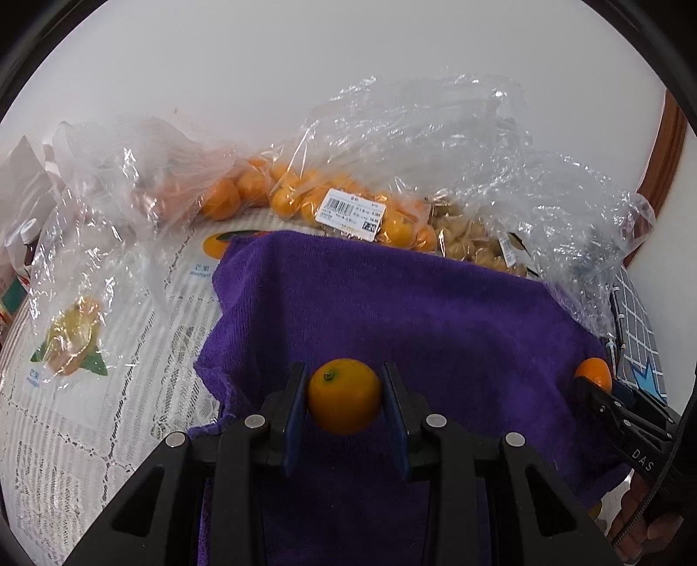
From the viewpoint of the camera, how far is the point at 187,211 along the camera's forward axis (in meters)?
0.18

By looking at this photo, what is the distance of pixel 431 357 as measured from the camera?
0.566 ft

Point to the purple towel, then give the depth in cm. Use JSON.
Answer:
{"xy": [414, 314], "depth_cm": 19.5}

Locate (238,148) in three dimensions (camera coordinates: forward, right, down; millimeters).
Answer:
(272, -130, -189)

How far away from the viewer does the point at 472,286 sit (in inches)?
8.10

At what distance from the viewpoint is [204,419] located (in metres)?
0.12

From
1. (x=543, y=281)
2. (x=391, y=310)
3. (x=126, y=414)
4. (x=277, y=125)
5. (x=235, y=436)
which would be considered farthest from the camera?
(x=277, y=125)

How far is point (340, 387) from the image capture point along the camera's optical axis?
3.99 inches

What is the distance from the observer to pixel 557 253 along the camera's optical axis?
230 millimetres

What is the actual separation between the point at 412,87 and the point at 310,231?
18.1cm

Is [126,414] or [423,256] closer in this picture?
[126,414]

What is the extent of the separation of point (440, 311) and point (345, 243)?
9.2cm

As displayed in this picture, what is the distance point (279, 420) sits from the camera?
7.7 centimetres

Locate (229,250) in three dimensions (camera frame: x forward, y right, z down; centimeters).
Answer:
(19.7, -9.1, -4.1)

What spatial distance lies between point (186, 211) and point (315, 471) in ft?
0.68

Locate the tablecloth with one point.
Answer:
(87, 414)

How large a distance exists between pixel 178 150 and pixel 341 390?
0.23 meters

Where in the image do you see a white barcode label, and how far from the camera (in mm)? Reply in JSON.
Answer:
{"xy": [351, 214], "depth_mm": 236}

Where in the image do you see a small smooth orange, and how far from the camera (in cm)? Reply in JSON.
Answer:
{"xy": [344, 395], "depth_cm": 10.0}

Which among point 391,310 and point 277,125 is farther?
point 277,125

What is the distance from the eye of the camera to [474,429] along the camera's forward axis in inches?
5.55
